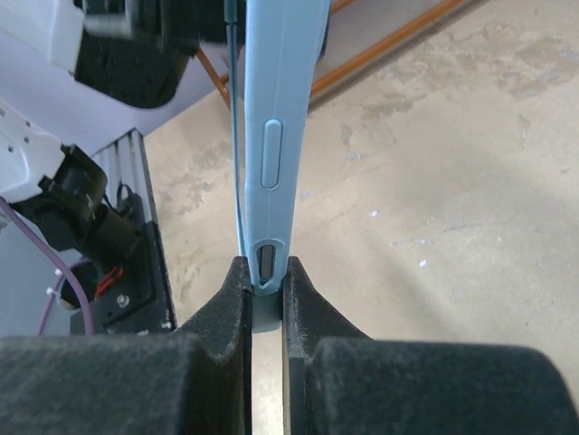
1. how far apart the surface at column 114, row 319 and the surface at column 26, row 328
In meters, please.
0.16 m
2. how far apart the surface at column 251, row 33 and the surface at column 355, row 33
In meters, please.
0.56 m
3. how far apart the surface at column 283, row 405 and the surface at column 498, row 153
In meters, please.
0.37 m
